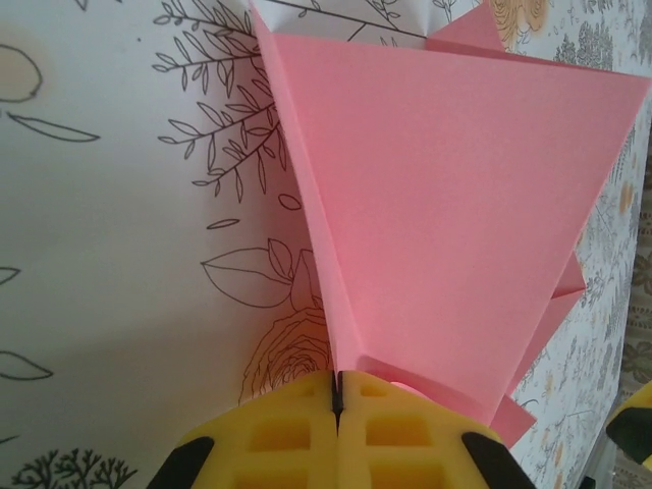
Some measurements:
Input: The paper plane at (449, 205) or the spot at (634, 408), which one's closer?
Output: paper plane at (449, 205)
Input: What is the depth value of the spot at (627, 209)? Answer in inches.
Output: 18.0
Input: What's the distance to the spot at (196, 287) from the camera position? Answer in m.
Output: 0.083
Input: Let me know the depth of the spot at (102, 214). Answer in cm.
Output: 6.9
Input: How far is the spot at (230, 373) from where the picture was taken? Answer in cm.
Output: 9.2
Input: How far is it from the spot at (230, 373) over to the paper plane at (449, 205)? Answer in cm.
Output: 6.4
